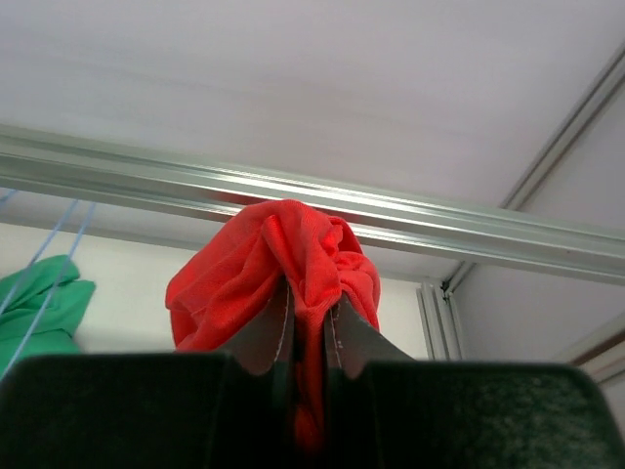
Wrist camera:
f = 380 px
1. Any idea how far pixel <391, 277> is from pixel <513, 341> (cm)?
Approximately 29.7 centimetres.
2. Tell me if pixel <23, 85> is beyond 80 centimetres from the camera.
no
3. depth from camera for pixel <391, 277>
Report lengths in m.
The depth is 0.885 metres.
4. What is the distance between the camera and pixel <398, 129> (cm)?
Somewhere near 61.6 centimetres.
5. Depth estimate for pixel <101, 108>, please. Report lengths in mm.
I'd estimate 603 millimetres.
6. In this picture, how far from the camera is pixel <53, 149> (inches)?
The camera is 9.0 inches from pixel <53, 149>.
